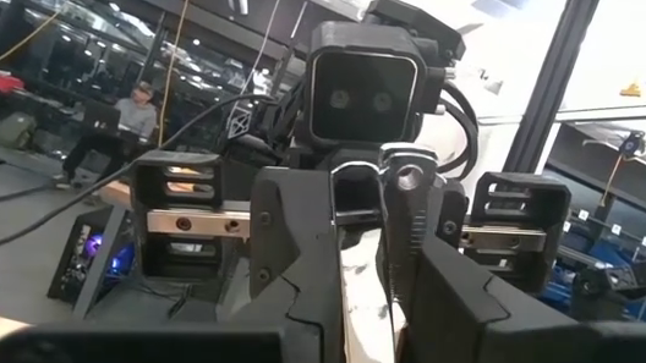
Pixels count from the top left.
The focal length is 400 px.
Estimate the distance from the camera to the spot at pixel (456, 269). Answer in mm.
89 mm

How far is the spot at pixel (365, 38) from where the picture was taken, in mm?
170 mm

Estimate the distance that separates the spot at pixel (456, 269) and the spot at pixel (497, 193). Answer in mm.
98 mm

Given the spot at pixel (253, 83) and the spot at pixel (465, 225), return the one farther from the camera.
the spot at pixel (253, 83)

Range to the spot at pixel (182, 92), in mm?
4259 mm

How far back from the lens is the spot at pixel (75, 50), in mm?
4078 mm

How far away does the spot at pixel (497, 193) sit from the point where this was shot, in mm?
173 mm

